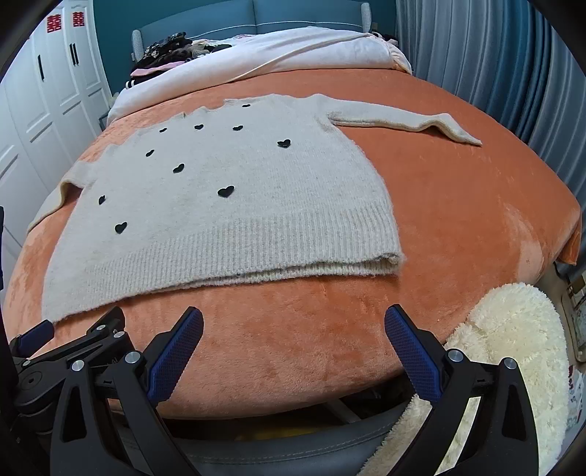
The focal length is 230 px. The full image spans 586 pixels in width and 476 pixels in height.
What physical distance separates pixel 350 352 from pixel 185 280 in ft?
0.505

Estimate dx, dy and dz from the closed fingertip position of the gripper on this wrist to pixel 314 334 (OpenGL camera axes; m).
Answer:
(0.015, -0.031, -0.038)

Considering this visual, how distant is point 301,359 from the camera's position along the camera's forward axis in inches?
6.13

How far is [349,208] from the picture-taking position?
8.97 inches

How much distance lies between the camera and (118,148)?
41.7cm

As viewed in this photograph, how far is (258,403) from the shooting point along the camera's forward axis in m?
0.139

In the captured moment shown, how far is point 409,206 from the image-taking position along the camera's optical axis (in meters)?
0.247

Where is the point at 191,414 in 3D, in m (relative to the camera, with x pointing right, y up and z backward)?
(-0.083, -0.135, -0.132)

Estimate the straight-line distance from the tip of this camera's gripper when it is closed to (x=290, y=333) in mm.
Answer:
50

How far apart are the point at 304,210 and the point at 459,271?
179 millimetres

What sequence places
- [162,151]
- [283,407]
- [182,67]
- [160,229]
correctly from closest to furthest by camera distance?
[283,407] < [160,229] < [162,151] < [182,67]

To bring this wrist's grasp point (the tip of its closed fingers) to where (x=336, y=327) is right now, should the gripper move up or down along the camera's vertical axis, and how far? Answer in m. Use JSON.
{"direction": "down", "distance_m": 0.028}

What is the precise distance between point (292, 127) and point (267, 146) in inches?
3.14

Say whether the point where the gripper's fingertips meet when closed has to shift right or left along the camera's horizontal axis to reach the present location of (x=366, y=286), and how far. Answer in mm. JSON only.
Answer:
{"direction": "right", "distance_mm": 62}

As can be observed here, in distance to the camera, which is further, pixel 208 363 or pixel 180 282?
pixel 180 282

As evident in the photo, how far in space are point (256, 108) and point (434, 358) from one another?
0.545 metres

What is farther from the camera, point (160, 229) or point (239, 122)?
point (239, 122)

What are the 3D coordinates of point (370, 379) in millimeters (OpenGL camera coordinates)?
(60, -104, -148)

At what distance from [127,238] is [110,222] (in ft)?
0.223

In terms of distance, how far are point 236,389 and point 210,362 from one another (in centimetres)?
3.0

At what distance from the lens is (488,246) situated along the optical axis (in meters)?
0.206

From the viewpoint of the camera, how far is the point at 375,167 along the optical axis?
296 millimetres

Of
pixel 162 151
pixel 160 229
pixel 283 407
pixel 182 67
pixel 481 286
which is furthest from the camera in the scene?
pixel 182 67

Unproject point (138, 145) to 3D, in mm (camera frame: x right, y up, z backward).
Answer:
(-368, 238, -404)

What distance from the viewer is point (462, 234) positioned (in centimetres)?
21.9

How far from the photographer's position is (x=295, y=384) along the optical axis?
0.145 meters

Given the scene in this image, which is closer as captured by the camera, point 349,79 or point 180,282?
point 180,282
